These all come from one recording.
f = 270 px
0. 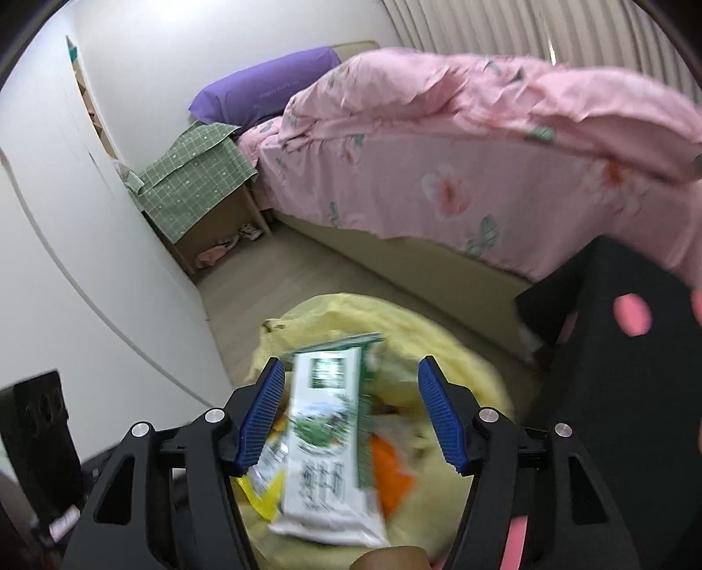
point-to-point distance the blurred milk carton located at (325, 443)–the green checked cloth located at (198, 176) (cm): 145.1
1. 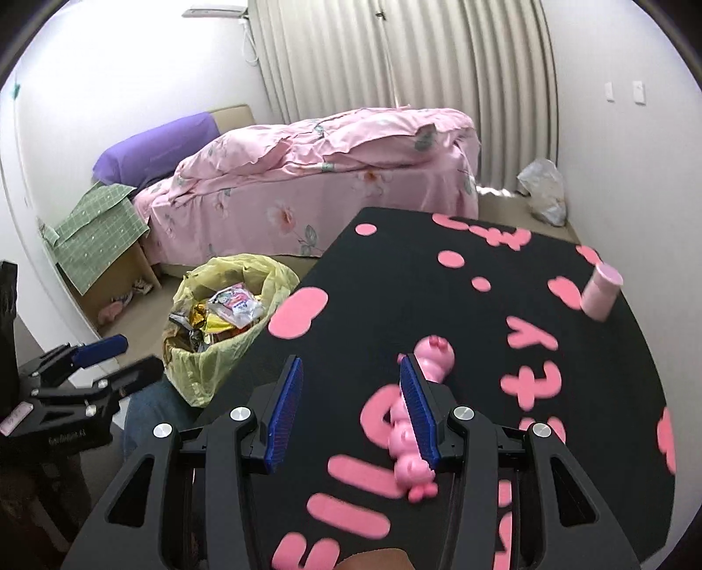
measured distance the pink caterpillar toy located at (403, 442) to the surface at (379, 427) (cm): 3.7
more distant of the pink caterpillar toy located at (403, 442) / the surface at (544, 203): surface at (544, 203)
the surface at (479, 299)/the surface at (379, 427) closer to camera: surface at (379, 427)
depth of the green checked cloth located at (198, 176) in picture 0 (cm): 115.4
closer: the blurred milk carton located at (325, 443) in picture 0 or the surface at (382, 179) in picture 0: blurred milk carton located at (325, 443) in picture 0
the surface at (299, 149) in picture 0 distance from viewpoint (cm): 82.5
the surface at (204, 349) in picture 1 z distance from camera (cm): 38.0
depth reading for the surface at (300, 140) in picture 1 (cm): 73.3
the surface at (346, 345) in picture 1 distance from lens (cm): 28.1
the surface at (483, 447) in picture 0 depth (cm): 6.3
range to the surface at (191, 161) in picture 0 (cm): 109.4
